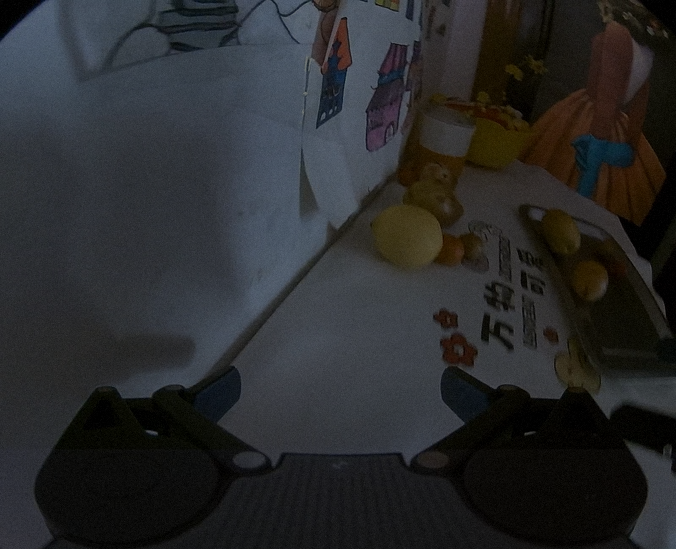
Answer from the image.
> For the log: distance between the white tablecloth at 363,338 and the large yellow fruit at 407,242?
roughly 8.7 centimetres
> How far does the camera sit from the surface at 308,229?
Looks like 24.1 centimetres.
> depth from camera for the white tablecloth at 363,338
That's 21.9 centimetres.
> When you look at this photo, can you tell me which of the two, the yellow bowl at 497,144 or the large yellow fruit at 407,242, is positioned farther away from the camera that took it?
It would be the yellow bowl.
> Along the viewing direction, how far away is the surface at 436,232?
Its depth is about 25.4 centimetres.
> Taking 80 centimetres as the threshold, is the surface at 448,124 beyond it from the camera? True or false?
False.
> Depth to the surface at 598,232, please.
It's roughly 38.1 centimetres from the lens.
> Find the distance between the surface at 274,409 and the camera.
Roughly 17.2 centimetres.
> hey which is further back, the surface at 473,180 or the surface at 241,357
The surface at 473,180, it's more distant.
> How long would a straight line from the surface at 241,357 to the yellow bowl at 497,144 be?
That's roughly 50.5 centimetres.
